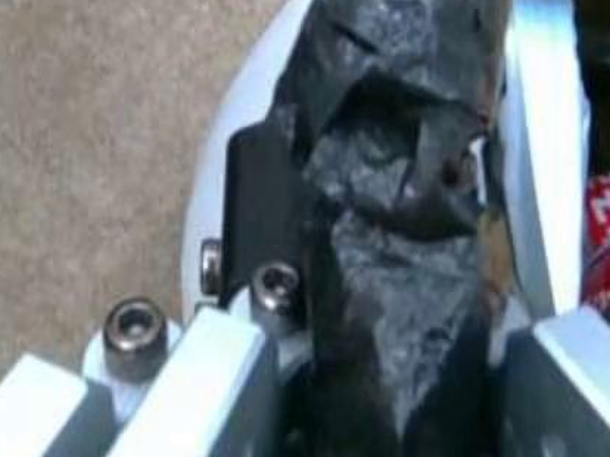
What distance separates point column 301, row 252 from the camera (centimetres)? 9.8 centimetres
How far away does point column 90, row 297 sit from the point where this was shot (centimetres)? 43.9 centimetres
Depth reading at point column 83, row 111 (centimetres)? 46.5 centimetres
Is point column 388, row 350 farther from the camera than point column 186, row 58, or is it the other way around? point column 186, row 58
What is the direct line distance between point column 12, row 164 and point column 388, row 350 (centimetres)? 40.1 centimetres
What depth would a depth sensor at the camera report for point column 12, row 164 (centimetres)? 44.0 centimetres
Is point column 442, row 242 out past 20 centimetres from the camera? no
